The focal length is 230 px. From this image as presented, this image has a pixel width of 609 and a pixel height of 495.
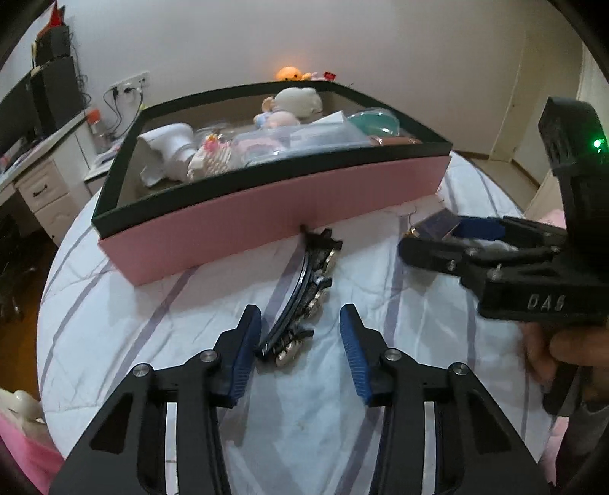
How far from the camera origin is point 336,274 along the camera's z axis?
0.14 meters

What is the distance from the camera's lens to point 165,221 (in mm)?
107

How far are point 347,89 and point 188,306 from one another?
32.0cm

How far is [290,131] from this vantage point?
0.434ft

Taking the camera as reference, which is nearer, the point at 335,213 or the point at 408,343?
the point at 408,343

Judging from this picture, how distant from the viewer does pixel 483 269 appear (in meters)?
0.08

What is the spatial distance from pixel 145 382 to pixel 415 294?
148 mm

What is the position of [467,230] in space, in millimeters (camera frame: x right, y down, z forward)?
(142, -17, 160)

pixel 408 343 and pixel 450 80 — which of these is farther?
pixel 450 80

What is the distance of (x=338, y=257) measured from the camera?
0.488ft

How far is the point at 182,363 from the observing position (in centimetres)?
9.9

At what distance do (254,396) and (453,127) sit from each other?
8.204ft

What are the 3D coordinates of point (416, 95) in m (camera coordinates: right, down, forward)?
(0.901, -1.192, 1.339)

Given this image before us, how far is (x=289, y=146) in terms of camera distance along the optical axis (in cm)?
12.5

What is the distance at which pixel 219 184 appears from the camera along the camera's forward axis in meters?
0.11

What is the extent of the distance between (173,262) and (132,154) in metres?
0.13

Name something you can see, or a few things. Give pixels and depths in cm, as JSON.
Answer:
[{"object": "pink box", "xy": [267, 213], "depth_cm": 13.6}, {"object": "black hair clip", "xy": [305, 301], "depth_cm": 12.1}]

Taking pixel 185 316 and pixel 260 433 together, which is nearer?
pixel 260 433
